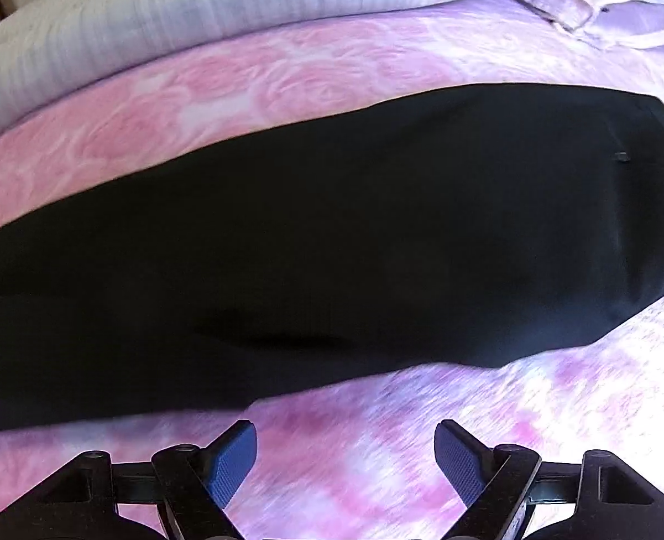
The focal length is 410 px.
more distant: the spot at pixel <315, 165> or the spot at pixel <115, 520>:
the spot at pixel <315, 165>
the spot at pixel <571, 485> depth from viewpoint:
0.072 meters
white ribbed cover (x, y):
<149, 5>
